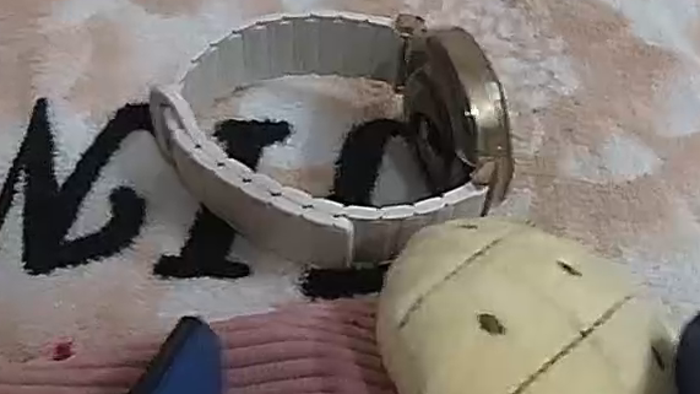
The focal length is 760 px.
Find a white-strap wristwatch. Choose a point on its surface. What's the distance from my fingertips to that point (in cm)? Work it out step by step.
Where the fingertips would meet: at (444, 332), depth: about 13.1 cm
White-strap wristwatch: at (455, 103), depth: about 15.9 cm
Ahead = object depth - fingertip depth = 15.9 - 13.1 = 2.8 cm
Right of the fingertips: about 0.2 cm
Down from the fingertips: about -4.1 cm
Straight-line distance = sqrt(ahead^2 + right^2 + down^2) = sqrt(2.8^2 + 0.2^2 + (-4.1)^2) = 5.0 cm
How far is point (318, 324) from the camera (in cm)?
12.3
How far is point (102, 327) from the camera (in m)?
0.14
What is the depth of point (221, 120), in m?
0.18
